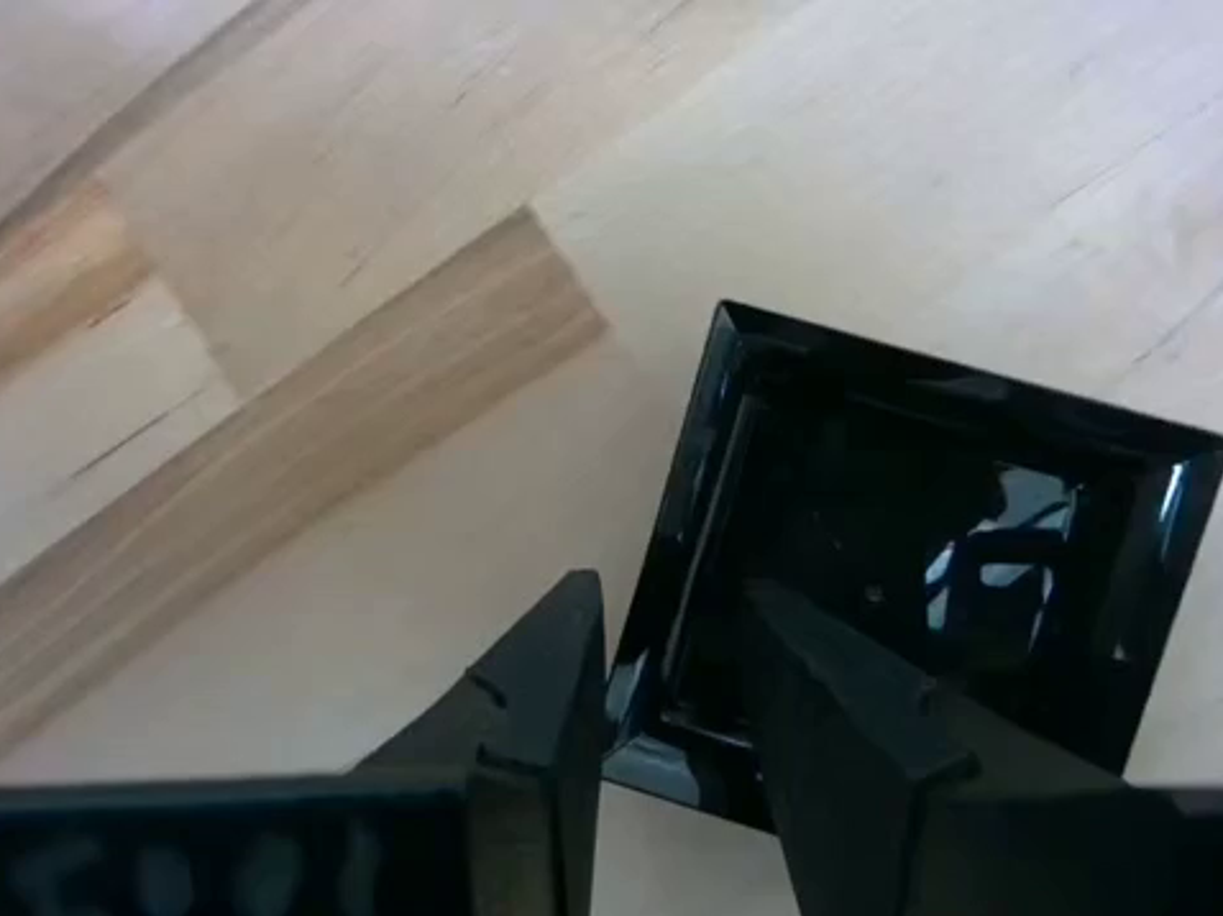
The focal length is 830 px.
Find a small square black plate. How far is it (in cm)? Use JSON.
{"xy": [965, 502], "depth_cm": 10.9}
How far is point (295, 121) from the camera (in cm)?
12.3
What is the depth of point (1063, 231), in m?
0.111
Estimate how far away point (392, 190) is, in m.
0.121
